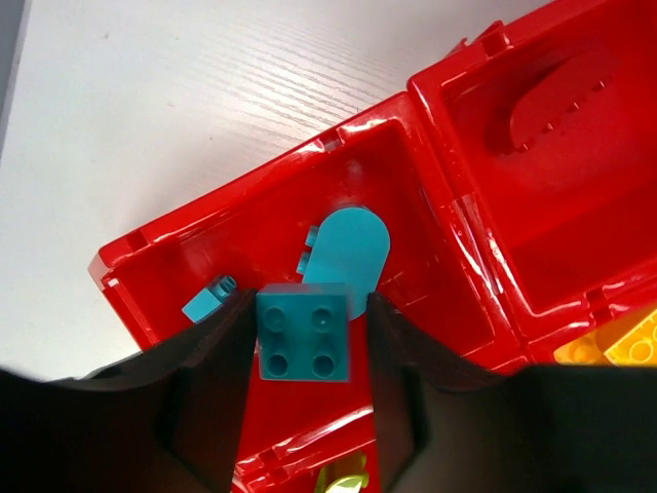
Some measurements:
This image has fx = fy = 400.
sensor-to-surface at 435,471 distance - 2.5 in
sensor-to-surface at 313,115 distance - 9.0 in
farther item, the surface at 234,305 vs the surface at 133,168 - the surface at 133,168
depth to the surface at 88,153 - 9.2 in
